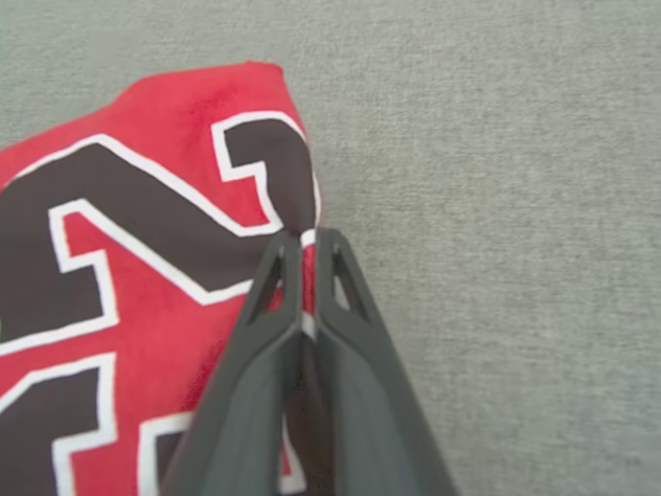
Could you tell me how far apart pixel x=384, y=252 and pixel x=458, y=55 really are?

Somewhere around 0.093 m.

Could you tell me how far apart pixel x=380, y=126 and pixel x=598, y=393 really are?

Somewhere around 0.102 m.

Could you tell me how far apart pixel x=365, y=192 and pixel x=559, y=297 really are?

Somewhere around 0.062 m.

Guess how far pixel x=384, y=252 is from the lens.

0.152 m or so.

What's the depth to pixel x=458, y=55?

It's about 0.196 m away.

